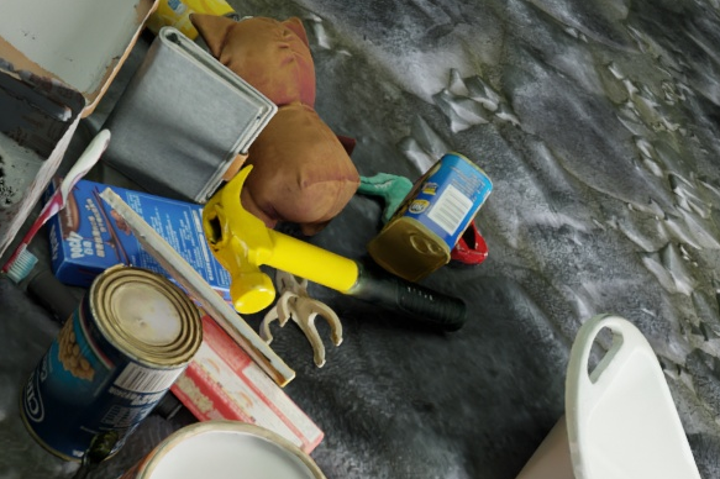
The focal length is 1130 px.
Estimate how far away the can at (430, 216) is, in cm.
97.8
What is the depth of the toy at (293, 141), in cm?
95.2
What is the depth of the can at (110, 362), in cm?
69.1
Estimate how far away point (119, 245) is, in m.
0.828
